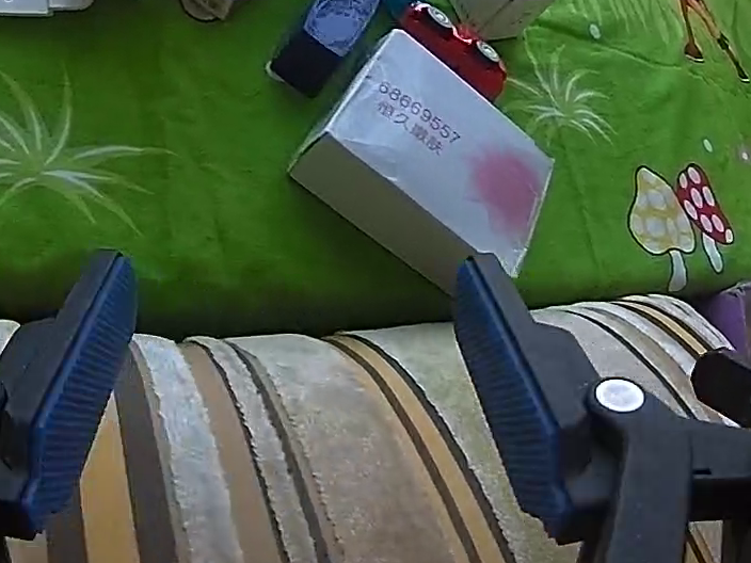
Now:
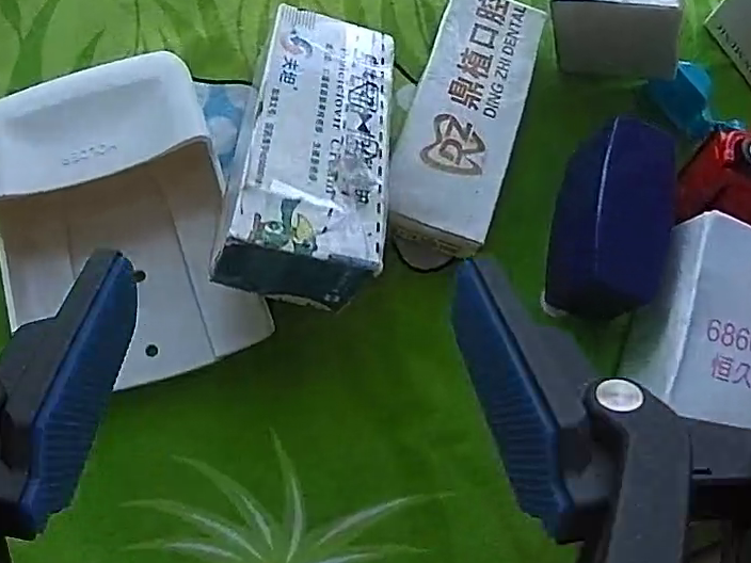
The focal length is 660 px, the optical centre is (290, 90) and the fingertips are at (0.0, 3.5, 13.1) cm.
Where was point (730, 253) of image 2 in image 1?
[406, 53]
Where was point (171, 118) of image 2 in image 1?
out of view
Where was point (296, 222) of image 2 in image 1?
out of view
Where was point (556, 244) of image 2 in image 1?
[286, 36]
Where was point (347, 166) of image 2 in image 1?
out of view
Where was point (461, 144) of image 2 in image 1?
out of view
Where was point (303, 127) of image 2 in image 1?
out of view
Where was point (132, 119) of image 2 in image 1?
out of view
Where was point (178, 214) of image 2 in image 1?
out of view
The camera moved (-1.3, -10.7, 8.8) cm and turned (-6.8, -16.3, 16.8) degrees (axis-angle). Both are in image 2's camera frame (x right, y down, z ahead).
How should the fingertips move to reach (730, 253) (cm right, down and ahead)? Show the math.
Match in image 1: (406, 53)
Lens distortion: too large to triangulate
Estimated depth: about 13.8 cm
Right of the camera: about 11.3 cm
Down from the camera: about 4.2 cm
From the fingertips = (right, down, depth) - fingertips = (11.3, 4.2, 13.8) - (0.0, 3.5, 13.1) = (11.3, 0.7, 0.7) cm
Between the fingers? no
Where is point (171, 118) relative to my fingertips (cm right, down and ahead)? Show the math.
Match in image 1: out of view, so can't triangulate
Estimated depth: about 16.6 cm
Right of the camera = (x - centre x) * depth / focal length = (171 - 290) * 16.6 / 660 = -3.0 cm
Down from the camera = (y - centre y) * depth / focal length = (118 - 90) * 16.6 / 660 = 0.7 cm
From the fingertips = (right, down, depth) - fingertips = (-3.0, 0.7, 16.6) - (0.0, 3.5, 13.1) = (-3.0, -2.8, 3.5) cm
Between the fingers? no
